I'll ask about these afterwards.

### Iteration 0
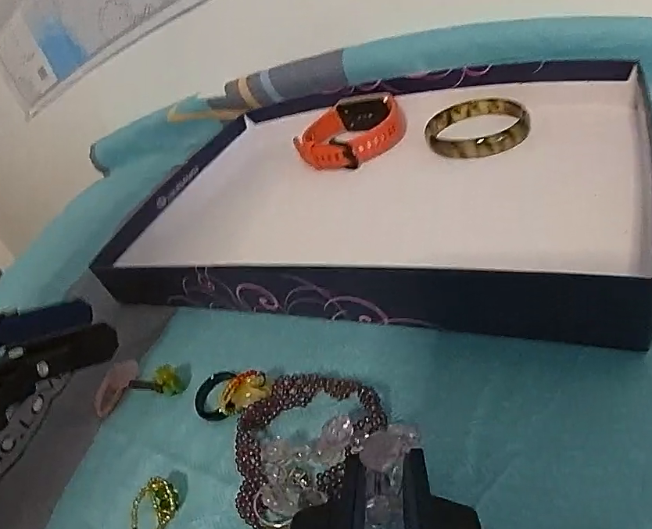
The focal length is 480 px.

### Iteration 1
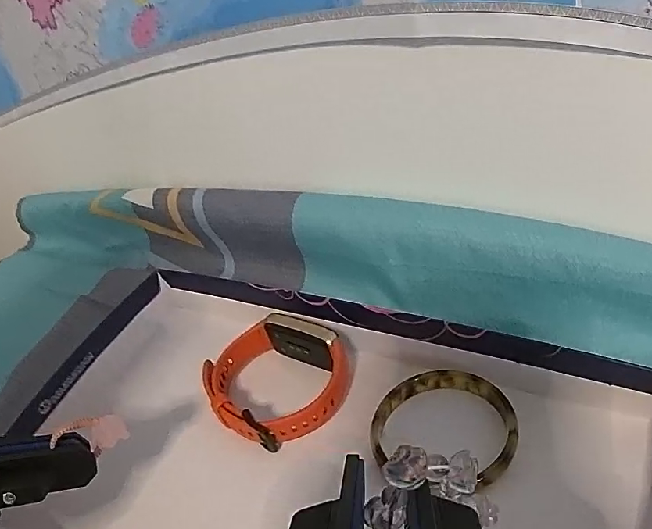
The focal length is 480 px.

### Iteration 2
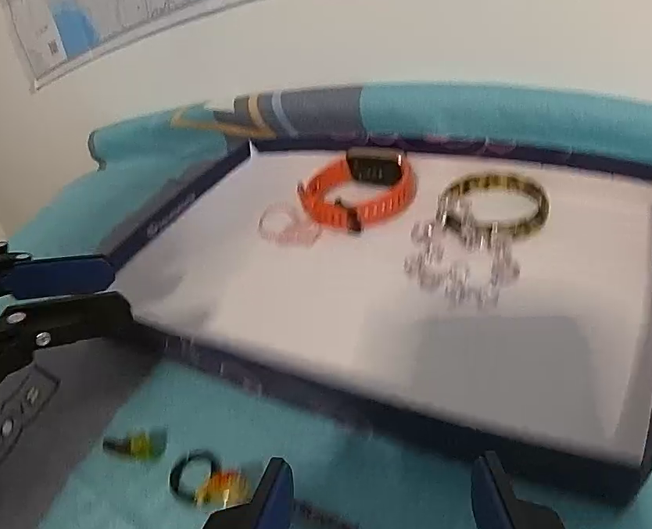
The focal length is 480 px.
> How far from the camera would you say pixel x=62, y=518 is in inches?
About 6.8 inches
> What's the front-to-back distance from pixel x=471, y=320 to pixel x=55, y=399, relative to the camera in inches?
About 1.5 inches
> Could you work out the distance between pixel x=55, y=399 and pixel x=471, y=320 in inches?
About 9.0 inches
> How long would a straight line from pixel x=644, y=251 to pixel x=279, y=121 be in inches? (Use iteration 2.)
About 12.7 inches
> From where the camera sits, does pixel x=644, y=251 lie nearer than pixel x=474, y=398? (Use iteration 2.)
No
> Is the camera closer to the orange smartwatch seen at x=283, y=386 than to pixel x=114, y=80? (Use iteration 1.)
Yes
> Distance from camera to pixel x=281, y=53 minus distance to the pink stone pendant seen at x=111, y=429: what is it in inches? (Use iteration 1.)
About 3.6 inches
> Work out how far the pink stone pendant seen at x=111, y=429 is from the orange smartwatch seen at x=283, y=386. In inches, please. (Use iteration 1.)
About 3.4 inches
